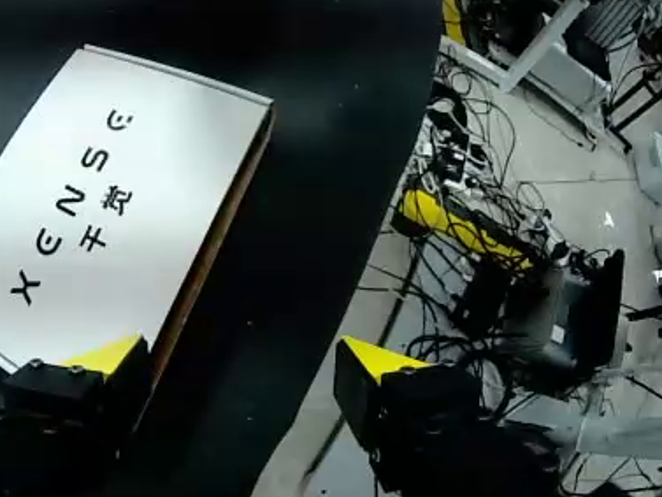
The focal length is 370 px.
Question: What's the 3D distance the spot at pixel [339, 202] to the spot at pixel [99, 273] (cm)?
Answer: 14.8

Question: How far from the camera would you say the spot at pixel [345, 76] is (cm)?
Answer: 26.0

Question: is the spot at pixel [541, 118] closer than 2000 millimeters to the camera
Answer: Yes.

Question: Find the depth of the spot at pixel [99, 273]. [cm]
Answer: 15.2

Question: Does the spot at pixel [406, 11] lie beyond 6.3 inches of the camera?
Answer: Yes.

